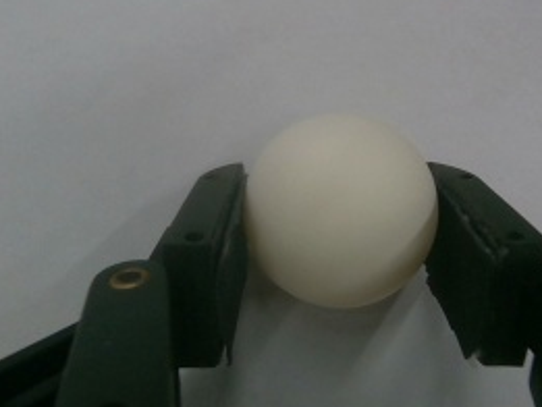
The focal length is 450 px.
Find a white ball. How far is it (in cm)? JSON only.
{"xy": [341, 194], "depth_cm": 7.8}
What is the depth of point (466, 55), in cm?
15.8
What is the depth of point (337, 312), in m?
0.10
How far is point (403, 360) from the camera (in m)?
0.10
